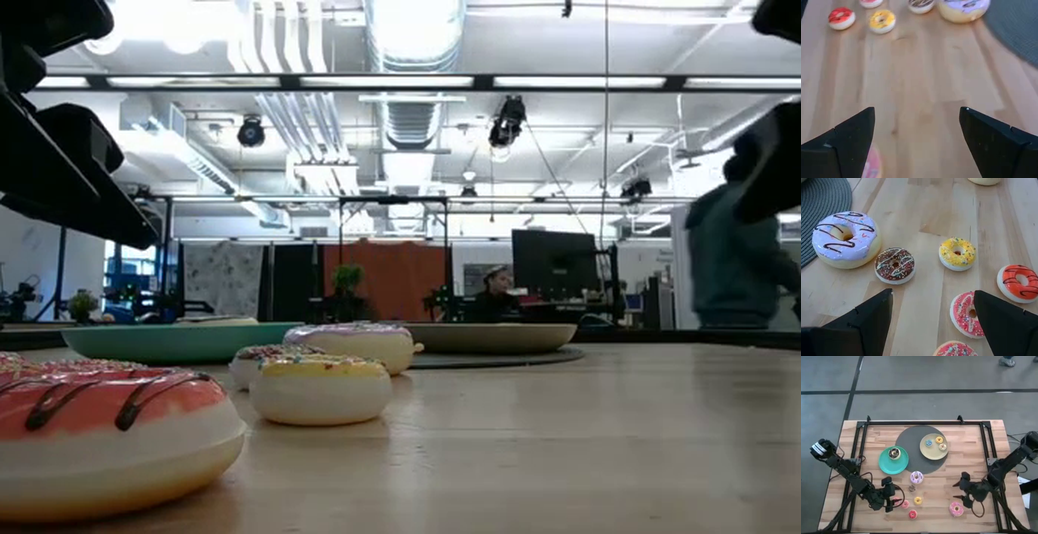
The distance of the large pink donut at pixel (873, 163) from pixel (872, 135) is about 10.0 centimeters.
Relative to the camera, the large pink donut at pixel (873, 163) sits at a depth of 17.7 centimeters.
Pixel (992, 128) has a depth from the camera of 7.7 centimeters.
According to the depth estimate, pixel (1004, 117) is 19.6 centimeters from the camera.
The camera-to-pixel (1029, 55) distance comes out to 23.4 centimeters.
